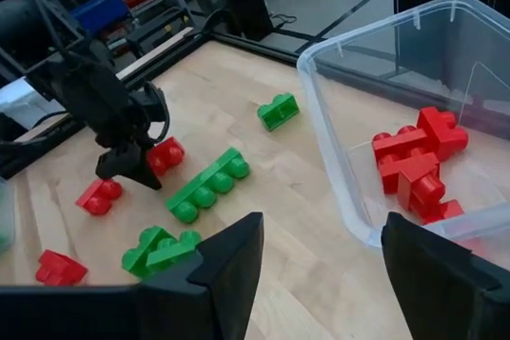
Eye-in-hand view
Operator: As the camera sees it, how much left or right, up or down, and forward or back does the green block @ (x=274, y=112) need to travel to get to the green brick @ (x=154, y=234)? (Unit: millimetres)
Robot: 145 millimeters to the left; 175 millimeters down; 110 millimeters back.
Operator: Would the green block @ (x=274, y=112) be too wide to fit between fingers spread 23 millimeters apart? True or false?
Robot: True.
